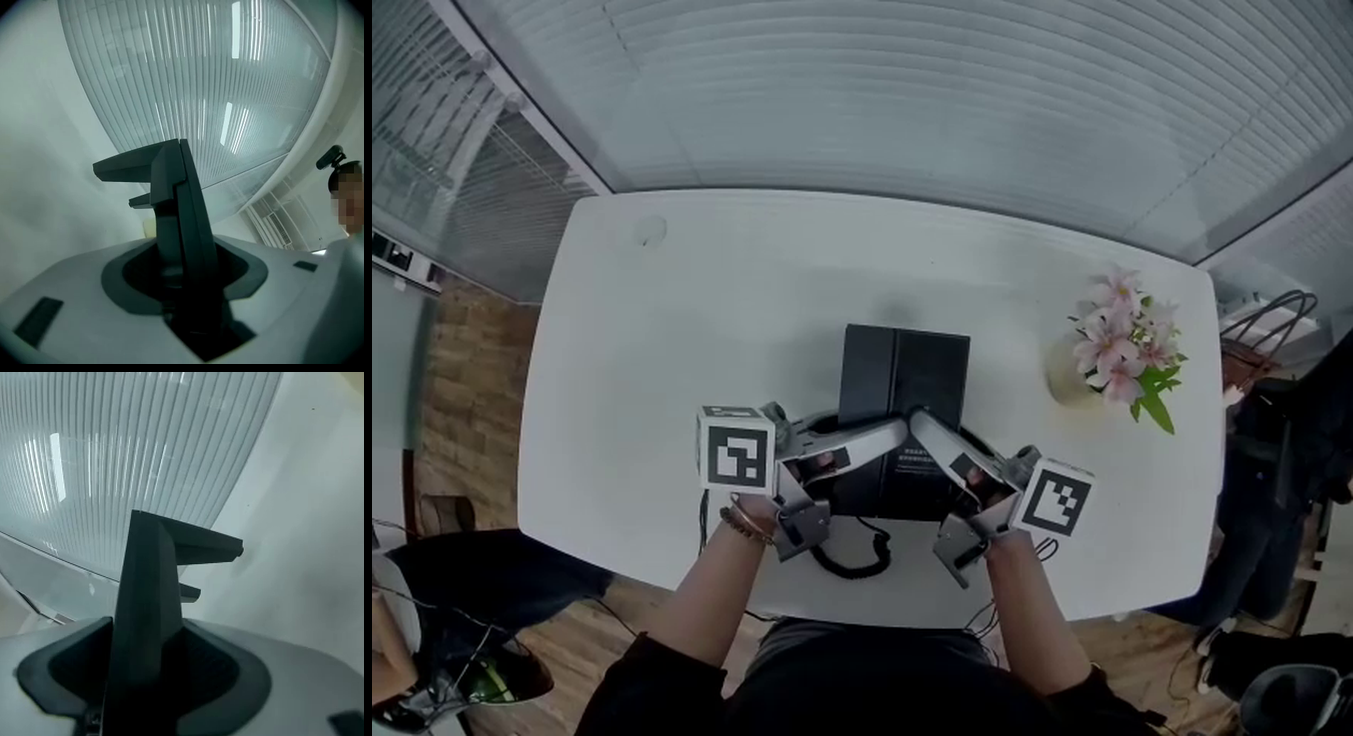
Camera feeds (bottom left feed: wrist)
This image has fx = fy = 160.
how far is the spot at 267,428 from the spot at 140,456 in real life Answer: 26.2 cm
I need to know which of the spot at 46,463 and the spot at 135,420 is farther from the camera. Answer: the spot at 46,463
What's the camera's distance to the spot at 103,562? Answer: 59.6 cm
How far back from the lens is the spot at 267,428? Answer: 22.8 cm
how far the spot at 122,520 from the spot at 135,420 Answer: 27.6 cm
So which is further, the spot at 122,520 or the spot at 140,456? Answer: the spot at 122,520
